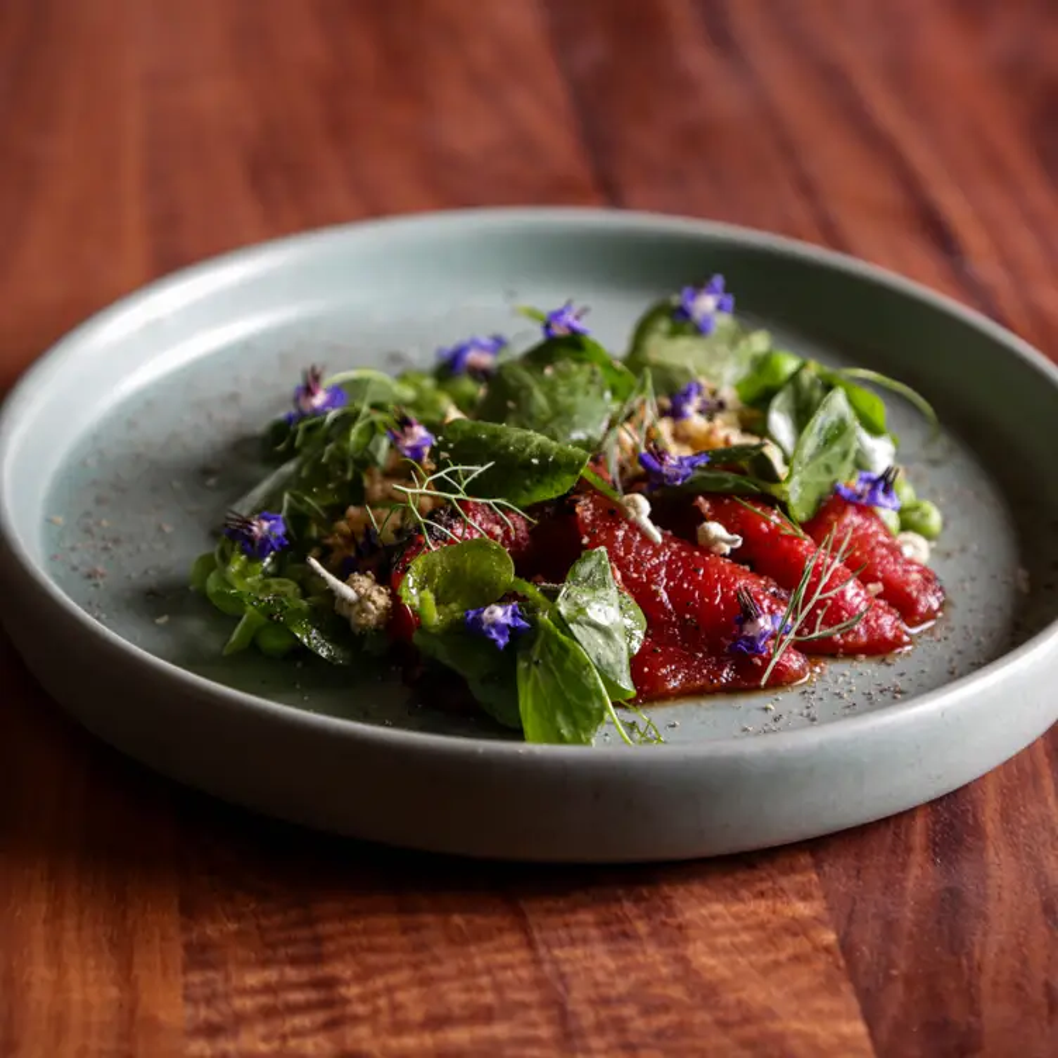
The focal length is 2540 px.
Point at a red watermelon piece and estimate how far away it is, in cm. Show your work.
Position in the image: (685, 608)
Opposite edges: (578, 498), (759, 684)
Size in the image = √((759 − 578)² + (684 − 498)²) = 260 px
Physical size ≈ 5.7 cm
Distance = focal length × physical size / size in the image = 2540 × 5.7 / 260 = 55.7 cm
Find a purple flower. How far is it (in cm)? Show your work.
Position in the image: (668, 467)
Opposite edges: (643, 469), (708, 460)
Size in the image = √((708 − 643)² + (469 − 460)²) = 66 px
Physical size ≈ 1.5 cm
Distance = focal length × physical size / size in the image = 2540 × 1.5 / 66 = 57.7 cm
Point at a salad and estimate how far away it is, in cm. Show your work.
Position in the image: (585, 518)
Opposite edges: (197, 563), (934, 507)
Size in the image = √((934 − 197)² + (563 − 507)²) = 739 px
Physical size ≈ 16.7 cm
Distance = focal length × physical size / size in the image = 2540 × 16.7 / 739 = 57.4 cm
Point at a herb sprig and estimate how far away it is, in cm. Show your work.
Position in the image: (815, 600)
Opposite edges: (766, 685), (850, 533)
Size in the image = √((850 − 766)² + (685 − 533)²) = 174 px
Physical size ≈ 3.8 cm
Distance = focal length × physical size / size in the image = 2540 × 3.8 / 174 = 55.5 cm
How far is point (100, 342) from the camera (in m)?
0.665
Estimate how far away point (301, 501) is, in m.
0.592
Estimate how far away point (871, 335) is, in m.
0.700
